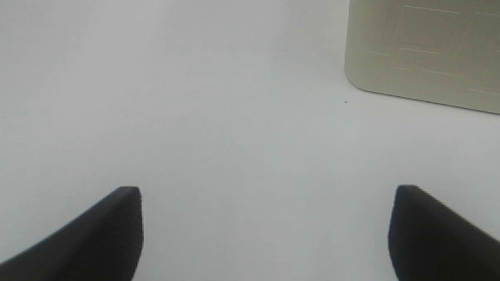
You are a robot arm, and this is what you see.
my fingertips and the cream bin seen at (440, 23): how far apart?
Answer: 30.3cm
